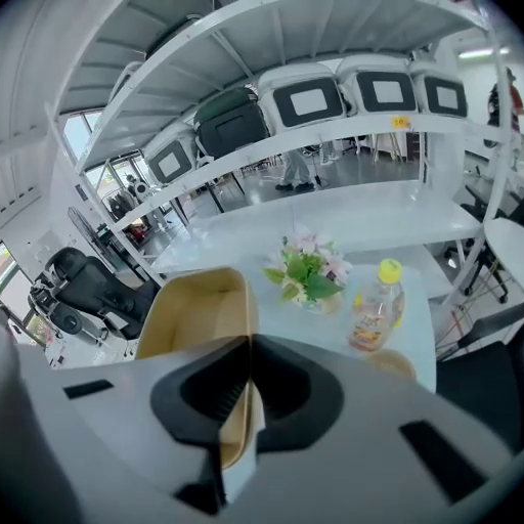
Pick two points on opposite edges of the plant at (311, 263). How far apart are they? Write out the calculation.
Actual size ≈ 12.5 cm
Edges: (281, 286), (333, 247)
Size in the image = sqrt((333 - 281)^2 + (286 - 247)^2) = 65 px
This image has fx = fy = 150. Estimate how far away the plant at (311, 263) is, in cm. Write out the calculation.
Depth = focal length * actual size / size in the image = 150 * 12.5 / 65 = 28.8 cm
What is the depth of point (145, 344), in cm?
13.1
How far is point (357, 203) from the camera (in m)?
0.681
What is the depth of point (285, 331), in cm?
34.8
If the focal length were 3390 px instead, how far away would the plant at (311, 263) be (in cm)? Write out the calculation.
Depth = focal length * actual size / size in the image = 3390 * 12.5 / 65 = 651.9 cm
